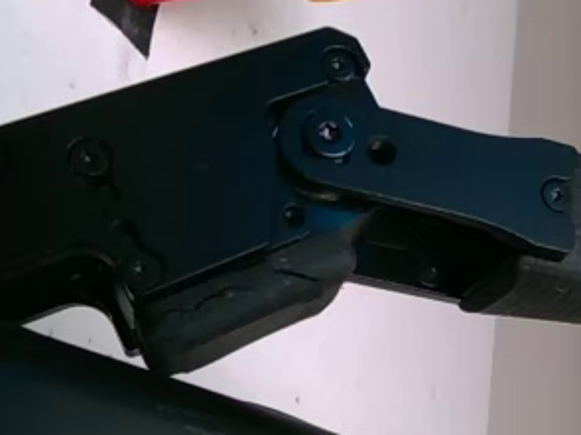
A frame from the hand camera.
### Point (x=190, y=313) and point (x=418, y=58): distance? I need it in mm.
475 mm

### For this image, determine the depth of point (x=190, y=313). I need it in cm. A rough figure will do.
8 cm

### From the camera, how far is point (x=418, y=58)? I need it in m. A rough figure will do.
0.53 m

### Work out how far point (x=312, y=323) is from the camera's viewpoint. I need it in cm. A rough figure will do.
36 cm

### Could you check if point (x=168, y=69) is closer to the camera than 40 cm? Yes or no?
Yes

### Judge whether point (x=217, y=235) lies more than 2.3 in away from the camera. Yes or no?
Yes

